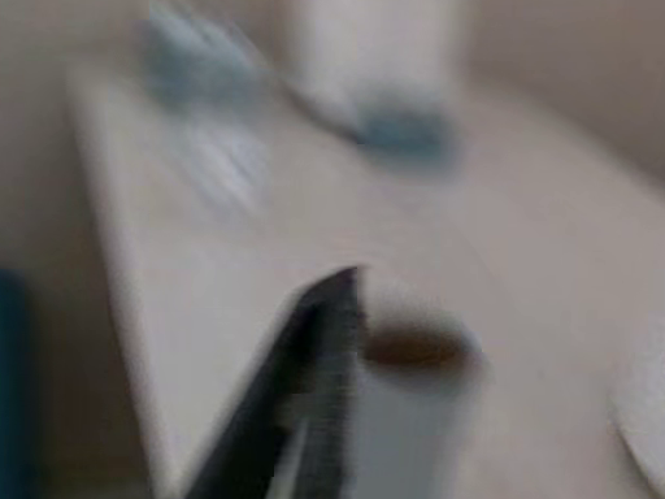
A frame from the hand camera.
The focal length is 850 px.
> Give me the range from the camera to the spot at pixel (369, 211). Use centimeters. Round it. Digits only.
86
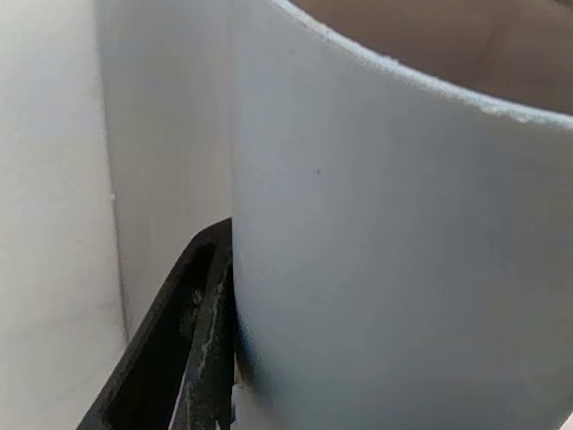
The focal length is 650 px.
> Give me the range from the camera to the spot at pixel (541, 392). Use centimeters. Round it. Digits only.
8
